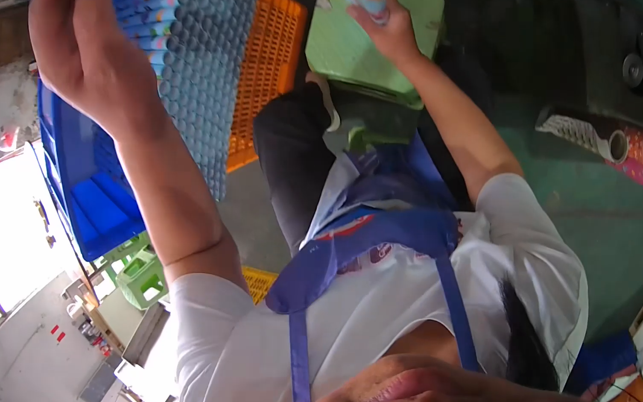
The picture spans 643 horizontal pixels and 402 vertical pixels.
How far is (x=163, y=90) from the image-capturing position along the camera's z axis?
1.344 feet

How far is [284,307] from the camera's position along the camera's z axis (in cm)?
23.8

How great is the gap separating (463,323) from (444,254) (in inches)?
2.89

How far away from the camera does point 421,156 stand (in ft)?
1.56

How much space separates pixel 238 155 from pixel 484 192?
773 millimetres

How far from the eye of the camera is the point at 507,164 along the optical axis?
0.32 m

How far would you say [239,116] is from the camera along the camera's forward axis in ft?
2.58

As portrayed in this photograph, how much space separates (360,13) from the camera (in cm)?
30.3

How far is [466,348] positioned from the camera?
154 mm

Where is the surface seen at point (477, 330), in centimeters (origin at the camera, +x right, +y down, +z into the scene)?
(12.4, 10.4, 16.4)

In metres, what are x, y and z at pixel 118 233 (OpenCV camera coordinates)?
(-0.501, 0.080, 0.500)

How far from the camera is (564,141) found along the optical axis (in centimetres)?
71.3

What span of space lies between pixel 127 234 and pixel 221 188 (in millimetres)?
306

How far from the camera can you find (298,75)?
98.8cm

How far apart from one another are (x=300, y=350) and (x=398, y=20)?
1.349 feet

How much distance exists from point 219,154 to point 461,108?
0.59 m

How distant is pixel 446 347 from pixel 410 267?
0.09m

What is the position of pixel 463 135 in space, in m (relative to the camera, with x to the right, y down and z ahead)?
(0.208, -0.097, 0.338)
